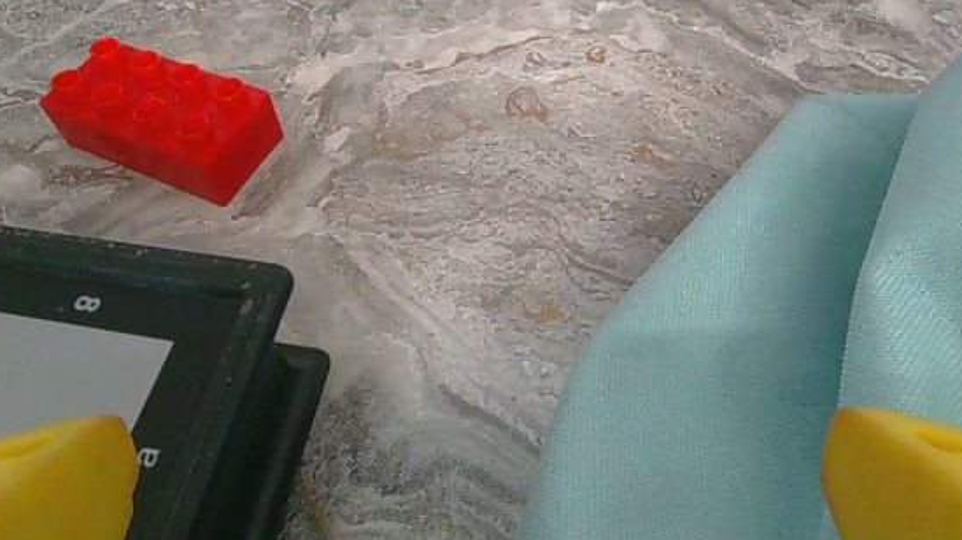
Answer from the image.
**Question:** If the goal is to get the red brick near (x=160, y=114) nearer the photo's vertical midline, should I tap its right or left side? Format: JSON
**Answer:** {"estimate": "left"}

**Question:** Pushing the red brick near (x=160, y=114) from its right side in the image, would it travel toward the middle or the edge of the photo? Format: JSON
**Answer:** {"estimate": "the edge"}

